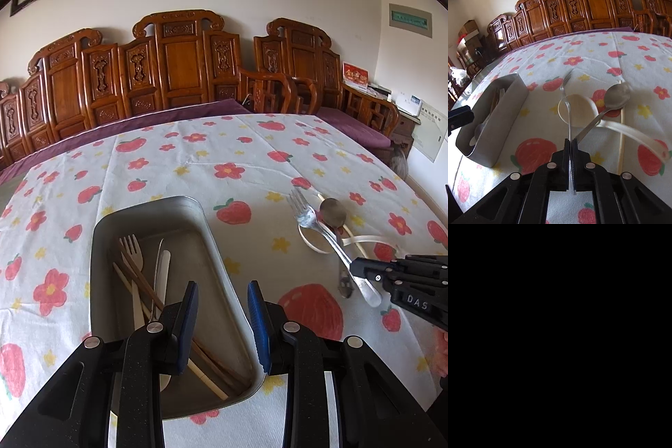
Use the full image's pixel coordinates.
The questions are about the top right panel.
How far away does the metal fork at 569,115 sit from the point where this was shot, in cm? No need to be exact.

about 17 cm

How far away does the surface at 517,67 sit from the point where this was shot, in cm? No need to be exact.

about 43 cm

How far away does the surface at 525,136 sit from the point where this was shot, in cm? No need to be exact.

about 19 cm

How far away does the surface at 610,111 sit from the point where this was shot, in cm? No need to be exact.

about 17 cm

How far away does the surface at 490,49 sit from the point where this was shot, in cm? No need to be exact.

about 154 cm

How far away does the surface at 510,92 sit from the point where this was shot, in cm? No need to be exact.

about 21 cm

